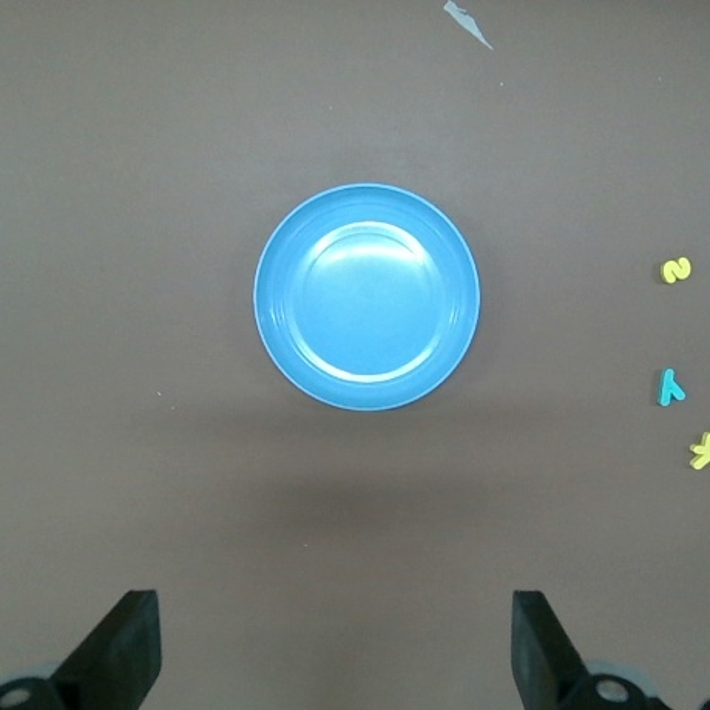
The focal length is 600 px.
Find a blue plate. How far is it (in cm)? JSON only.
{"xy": [365, 284], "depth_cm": 53.7}
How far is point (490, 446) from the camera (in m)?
0.568
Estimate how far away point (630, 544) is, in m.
0.582
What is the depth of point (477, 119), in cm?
52.2
